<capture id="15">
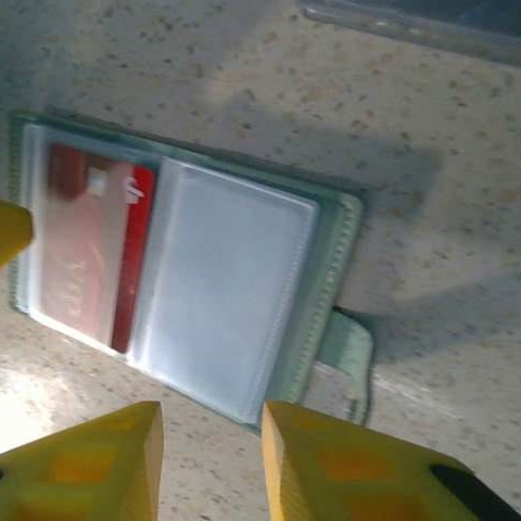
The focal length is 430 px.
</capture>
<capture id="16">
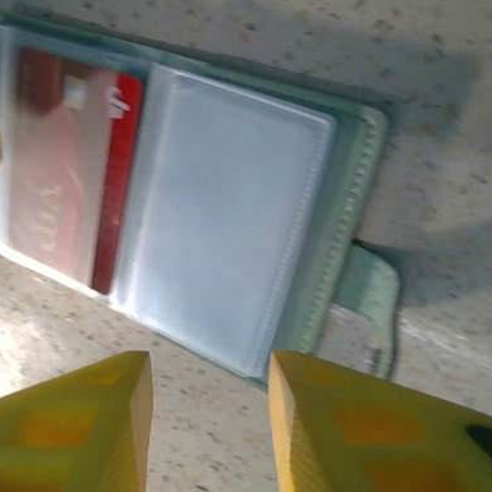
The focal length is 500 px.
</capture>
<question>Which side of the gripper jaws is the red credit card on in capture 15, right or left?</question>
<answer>Left</answer>
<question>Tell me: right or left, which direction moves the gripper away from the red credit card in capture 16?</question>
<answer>Right</answer>
